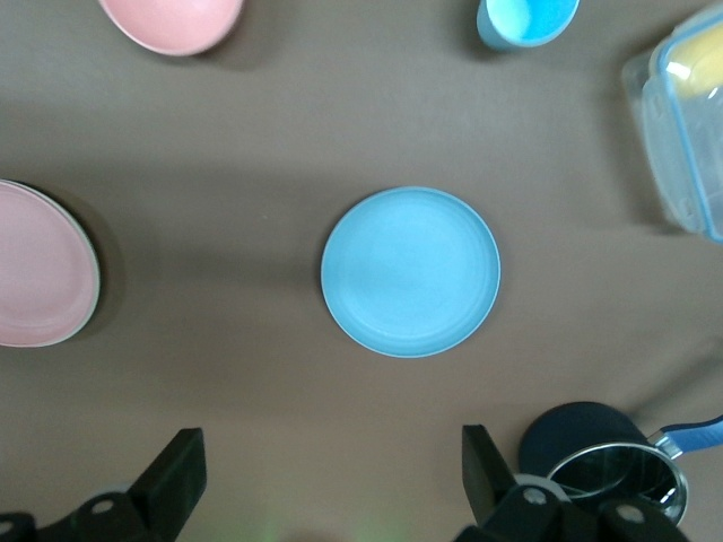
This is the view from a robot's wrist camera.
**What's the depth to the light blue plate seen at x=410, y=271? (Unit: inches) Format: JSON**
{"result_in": 20.1}

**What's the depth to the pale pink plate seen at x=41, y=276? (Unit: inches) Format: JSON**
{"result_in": 20.3}

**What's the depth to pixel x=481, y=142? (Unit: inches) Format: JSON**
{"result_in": 18.6}

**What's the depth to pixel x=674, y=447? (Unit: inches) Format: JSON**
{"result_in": 19.3}

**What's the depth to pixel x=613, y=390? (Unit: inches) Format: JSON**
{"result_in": 21.8}

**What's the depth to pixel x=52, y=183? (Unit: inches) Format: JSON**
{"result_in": 19.4}

